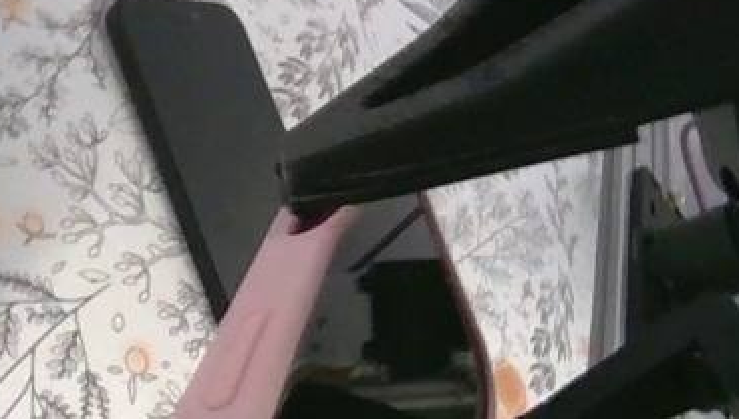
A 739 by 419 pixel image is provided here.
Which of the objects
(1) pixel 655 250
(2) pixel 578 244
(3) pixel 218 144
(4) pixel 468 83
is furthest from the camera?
(1) pixel 655 250

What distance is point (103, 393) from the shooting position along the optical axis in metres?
0.261

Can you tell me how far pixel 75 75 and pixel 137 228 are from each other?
0.198 ft

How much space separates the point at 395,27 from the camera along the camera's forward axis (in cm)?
51.3

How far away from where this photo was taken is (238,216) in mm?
332

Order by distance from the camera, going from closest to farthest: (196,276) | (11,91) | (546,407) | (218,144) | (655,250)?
(546,407) → (11,91) → (196,276) → (218,144) → (655,250)

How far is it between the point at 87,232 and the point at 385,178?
183 millimetres

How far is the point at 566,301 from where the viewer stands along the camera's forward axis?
21.04 inches

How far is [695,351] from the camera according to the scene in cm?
19.0

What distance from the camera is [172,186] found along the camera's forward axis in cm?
31.7

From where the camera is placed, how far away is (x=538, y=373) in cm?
47.4

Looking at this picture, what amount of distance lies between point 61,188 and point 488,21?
0.184 metres

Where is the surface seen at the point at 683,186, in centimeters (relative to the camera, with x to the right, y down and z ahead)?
(26.5, -1.9, 77.1)

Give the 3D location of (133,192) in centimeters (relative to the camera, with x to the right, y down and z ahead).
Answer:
(-8.4, -0.6, 30.6)

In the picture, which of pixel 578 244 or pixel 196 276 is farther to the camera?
pixel 578 244

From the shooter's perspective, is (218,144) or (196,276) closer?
(196,276)

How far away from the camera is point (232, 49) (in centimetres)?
36.9

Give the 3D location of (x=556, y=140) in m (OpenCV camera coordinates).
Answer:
(0.024, -0.009, 0.119)

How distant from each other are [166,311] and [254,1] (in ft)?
0.587

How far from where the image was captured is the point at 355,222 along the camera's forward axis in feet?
0.461

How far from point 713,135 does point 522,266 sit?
0.338 metres

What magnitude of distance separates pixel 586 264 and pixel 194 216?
337 mm
